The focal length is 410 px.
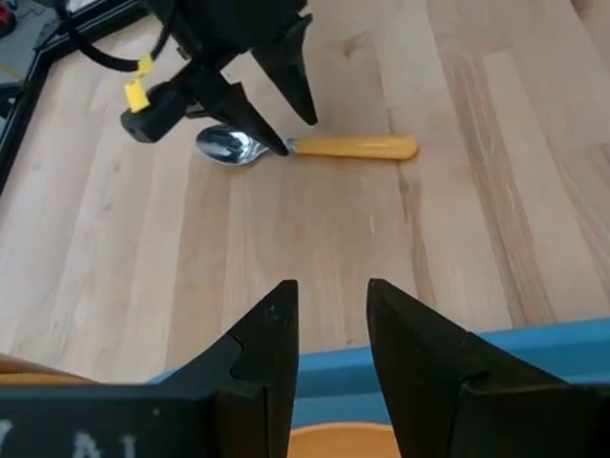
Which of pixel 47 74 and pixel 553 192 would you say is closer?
pixel 553 192

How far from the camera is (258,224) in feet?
1.07

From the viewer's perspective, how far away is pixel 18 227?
470 mm

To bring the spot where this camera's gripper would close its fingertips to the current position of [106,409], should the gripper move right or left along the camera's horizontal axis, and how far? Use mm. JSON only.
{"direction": "left", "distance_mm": 25}

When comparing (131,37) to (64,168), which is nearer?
(64,168)

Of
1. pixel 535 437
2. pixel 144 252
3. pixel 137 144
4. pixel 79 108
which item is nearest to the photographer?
pixel 535 437

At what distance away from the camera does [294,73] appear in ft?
0.97

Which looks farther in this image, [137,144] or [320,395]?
[137,144]

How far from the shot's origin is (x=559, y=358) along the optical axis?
0.651 ft

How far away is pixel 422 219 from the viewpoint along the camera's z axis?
0.27m

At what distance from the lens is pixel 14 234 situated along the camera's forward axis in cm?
46.4

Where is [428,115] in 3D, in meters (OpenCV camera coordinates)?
(0.092, -0.085, 0.308)

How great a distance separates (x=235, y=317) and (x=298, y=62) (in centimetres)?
18.7

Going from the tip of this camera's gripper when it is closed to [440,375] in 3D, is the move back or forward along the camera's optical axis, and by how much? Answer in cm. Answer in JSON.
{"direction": "back", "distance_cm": 4.5}

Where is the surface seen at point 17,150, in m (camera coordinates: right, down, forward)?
(-0.398, -0.108, 0.557)

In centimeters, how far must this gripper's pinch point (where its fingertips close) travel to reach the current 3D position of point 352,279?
16.6

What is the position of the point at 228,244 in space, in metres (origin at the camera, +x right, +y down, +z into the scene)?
(-0.062, 0.013, 0.330)

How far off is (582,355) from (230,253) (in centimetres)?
23.4

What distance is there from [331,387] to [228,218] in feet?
0.54

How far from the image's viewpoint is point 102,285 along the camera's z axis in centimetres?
36.8

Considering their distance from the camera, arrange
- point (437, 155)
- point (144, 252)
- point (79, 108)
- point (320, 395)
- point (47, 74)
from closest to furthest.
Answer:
point (320, 395) < point (437, 155) < point (144, 252) < point (79, 108) < point (47, 74)

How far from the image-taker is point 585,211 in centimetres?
23.6

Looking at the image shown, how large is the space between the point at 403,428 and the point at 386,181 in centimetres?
23.1

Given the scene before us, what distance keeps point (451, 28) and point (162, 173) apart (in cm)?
29.1

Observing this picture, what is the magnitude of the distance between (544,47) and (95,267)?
1.354ft

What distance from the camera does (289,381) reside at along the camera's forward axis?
82mm

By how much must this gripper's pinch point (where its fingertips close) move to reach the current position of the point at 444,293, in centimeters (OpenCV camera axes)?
(7.5, 1.8, 13.7)
